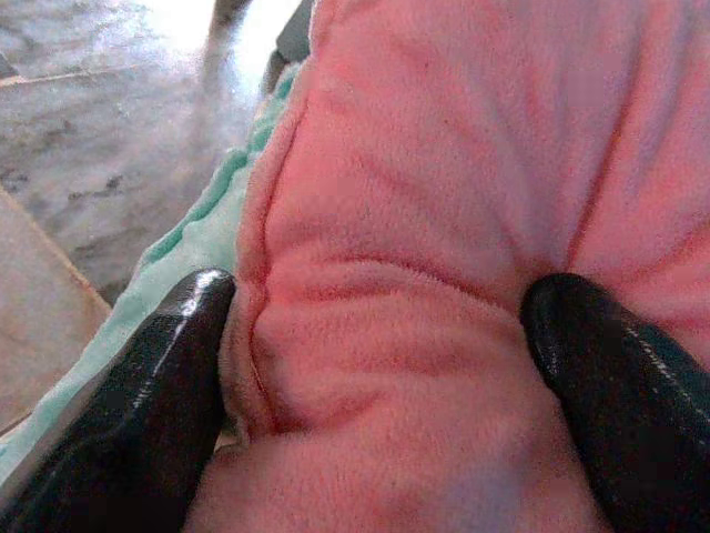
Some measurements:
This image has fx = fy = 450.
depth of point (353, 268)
7.9 cm
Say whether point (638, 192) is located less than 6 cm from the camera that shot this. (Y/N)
N
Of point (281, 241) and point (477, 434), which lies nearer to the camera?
Point (477, 434)
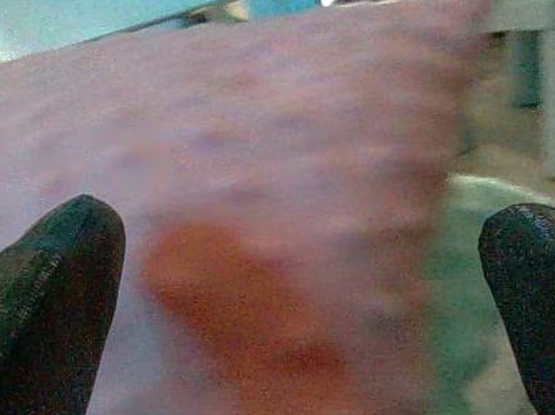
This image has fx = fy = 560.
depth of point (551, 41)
83.0 cm
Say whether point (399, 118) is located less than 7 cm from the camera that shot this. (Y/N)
N
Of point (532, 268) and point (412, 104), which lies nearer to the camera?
Point (532, 268)
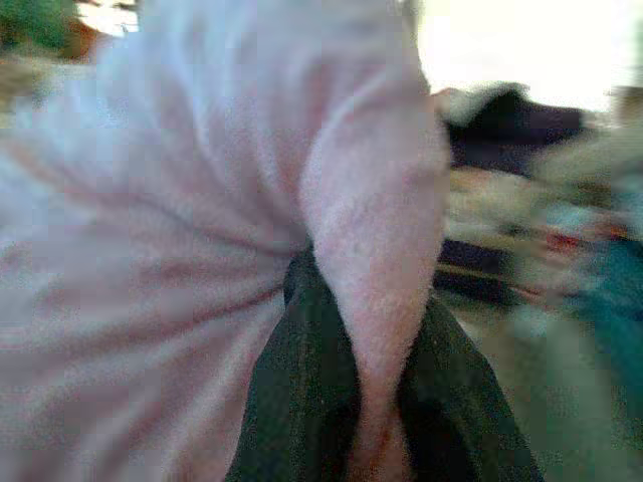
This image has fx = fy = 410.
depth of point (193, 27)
10.6 cm
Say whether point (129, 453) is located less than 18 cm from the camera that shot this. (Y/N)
Y
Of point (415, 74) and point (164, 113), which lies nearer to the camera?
Point (415, 74)
